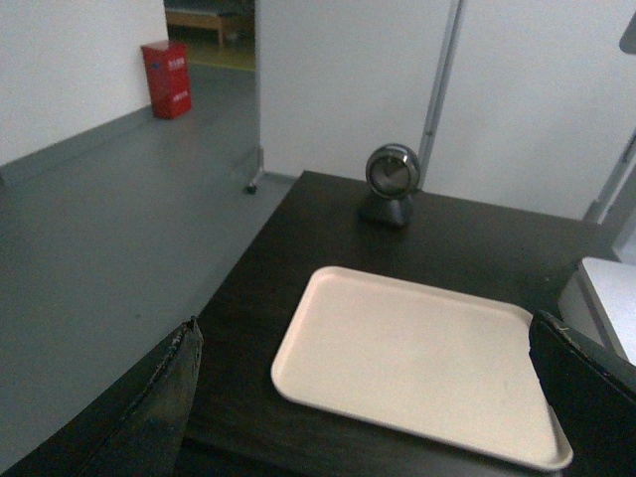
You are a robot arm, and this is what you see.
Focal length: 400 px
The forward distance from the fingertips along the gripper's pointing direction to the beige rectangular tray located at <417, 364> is 24.8 centimeters.
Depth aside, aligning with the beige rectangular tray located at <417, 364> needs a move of 9.6 centimeters right and 27.7 centimeters down.
